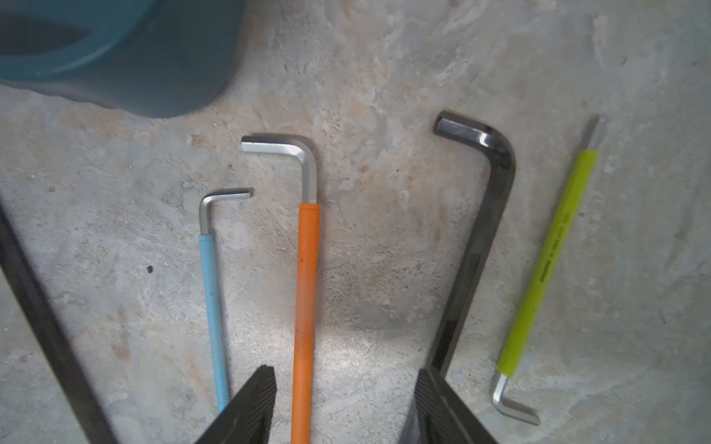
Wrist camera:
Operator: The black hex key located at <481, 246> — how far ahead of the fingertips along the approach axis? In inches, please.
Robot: 2.2 in
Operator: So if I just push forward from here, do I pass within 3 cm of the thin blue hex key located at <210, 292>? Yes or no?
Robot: no
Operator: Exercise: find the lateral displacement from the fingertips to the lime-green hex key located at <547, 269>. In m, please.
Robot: right 0.109 m
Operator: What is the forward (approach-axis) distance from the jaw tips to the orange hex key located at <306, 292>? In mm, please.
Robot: 44 mm
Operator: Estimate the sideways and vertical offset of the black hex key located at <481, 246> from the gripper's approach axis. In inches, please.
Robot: right 2.8 in and up 0.9 in
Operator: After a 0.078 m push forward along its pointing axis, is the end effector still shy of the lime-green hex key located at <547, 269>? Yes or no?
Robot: no
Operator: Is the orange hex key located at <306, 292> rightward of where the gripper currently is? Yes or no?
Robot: no
